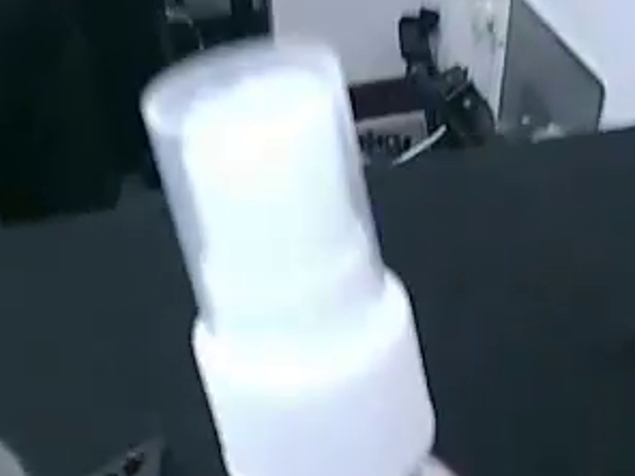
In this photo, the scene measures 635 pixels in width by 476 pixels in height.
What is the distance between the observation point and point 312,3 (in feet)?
5.301

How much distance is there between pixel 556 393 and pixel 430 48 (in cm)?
139.0

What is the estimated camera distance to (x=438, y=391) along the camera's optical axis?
0.258 meters

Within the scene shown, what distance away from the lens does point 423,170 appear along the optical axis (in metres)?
0.343

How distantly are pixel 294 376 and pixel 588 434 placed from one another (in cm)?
16.9

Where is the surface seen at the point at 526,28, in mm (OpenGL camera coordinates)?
(257, 256, -1244)

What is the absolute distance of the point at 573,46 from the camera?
1.137 m

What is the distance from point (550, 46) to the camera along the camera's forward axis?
118.8 cm

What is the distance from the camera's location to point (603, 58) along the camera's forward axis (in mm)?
1068

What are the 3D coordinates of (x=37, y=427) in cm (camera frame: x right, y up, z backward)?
(-7.4, -5.0, -25.3)

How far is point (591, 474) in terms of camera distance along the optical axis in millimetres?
235

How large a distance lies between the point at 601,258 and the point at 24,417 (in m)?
0.176

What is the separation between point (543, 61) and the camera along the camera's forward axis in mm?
1209

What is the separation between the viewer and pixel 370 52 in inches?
65.15

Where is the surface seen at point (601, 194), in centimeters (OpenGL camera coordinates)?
(9.3, 1.4, -32.6)

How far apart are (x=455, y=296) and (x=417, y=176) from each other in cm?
6.5
